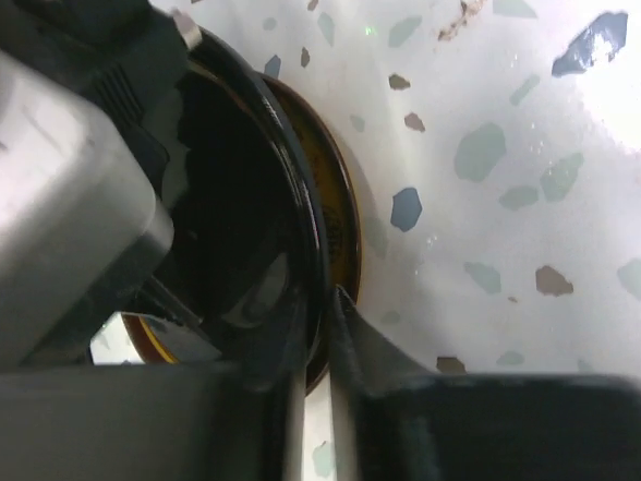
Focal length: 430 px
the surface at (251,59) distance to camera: 7.6 inches
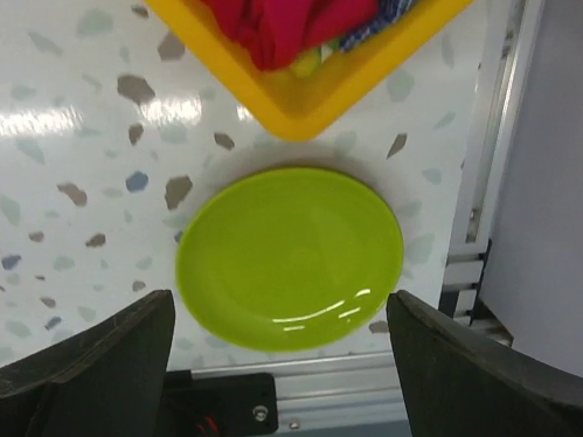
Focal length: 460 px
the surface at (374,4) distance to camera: 8.1 inches
